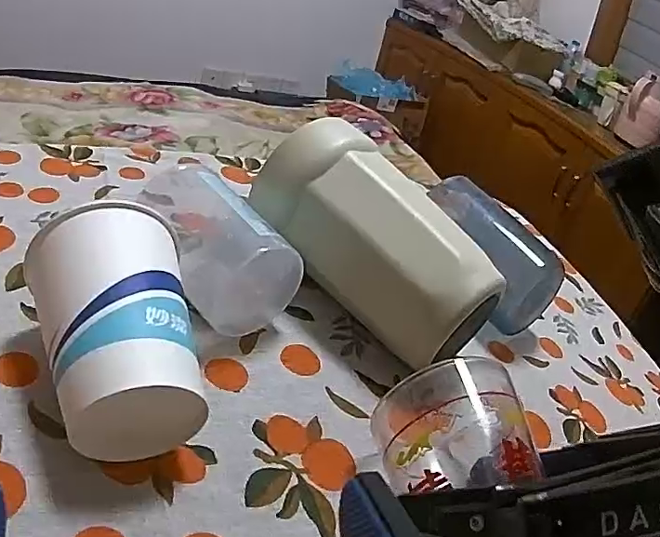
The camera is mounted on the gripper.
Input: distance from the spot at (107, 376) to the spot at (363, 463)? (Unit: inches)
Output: 4.8
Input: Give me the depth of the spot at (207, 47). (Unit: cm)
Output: 213.0
